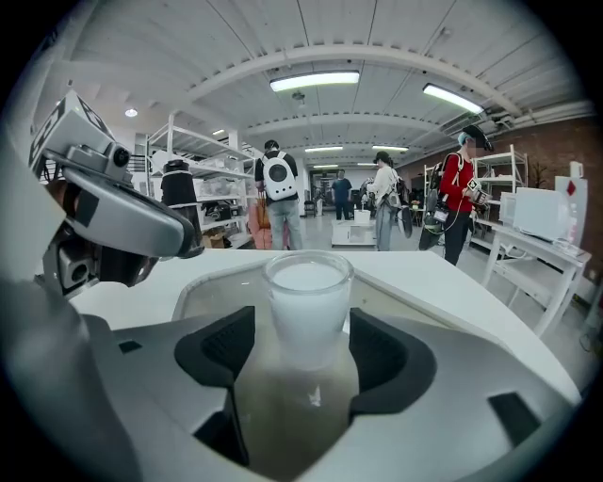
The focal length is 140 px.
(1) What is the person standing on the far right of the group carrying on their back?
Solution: They are carrying a backpack.
(2) Which object lies further away from the lens, the tray @ (207, 281) or the surface at (364, 163)?
Solution: surface at (364, 163)
(3) The surface at (226, 189) further away than the surface at (252, 144)? Return a boolean.
Solution: False
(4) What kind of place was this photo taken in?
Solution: An indoor workshop or lab
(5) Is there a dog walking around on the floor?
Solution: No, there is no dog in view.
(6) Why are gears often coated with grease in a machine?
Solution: Grease reduces friction and wear between the gear teeth.
(7) Which object has the greater depth, the surface at (220, 216) or the surface at (237, 271)?
Solution: surface at (220, 216)
